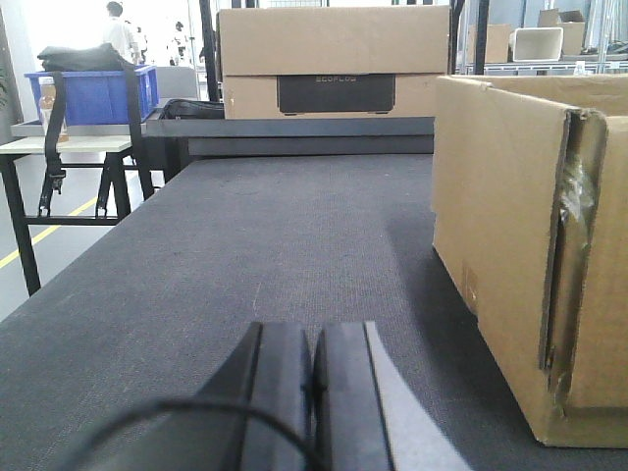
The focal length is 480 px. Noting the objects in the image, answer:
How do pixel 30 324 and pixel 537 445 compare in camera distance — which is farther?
pixel 30 324

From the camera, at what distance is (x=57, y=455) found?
0.30 metres

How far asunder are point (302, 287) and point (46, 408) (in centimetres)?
23.9

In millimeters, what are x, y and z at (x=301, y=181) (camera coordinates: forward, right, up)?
(847, -2, 57)

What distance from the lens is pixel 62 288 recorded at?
501mm

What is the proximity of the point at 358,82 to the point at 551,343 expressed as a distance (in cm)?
78.5

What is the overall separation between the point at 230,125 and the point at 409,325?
0.68 metres

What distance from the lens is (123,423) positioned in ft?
1.02

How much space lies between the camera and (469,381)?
35.0 centimetres

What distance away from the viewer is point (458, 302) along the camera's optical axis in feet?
1.48

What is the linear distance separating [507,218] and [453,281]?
7.30 inches

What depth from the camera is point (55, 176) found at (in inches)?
53.44

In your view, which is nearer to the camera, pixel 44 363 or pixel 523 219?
pixel 523 219

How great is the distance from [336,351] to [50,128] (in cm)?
146.9

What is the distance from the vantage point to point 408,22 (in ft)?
3.10

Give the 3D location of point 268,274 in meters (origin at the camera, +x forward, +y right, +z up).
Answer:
(0.516, -0.037, -0.065)

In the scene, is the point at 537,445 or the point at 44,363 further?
the point at 44,363

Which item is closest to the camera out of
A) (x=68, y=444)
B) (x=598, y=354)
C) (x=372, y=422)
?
(x=372, y=422)

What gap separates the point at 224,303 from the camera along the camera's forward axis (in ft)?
1.51

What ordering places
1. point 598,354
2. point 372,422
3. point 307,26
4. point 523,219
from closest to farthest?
1. point 372,422
2. point 598,354
3. point 523,219
4. point 307,26

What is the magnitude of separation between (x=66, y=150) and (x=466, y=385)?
51.07 inches

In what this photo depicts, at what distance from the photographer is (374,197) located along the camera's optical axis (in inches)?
29.49

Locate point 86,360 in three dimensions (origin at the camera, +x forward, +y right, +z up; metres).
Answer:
(0.384, -0.170, -0.116)
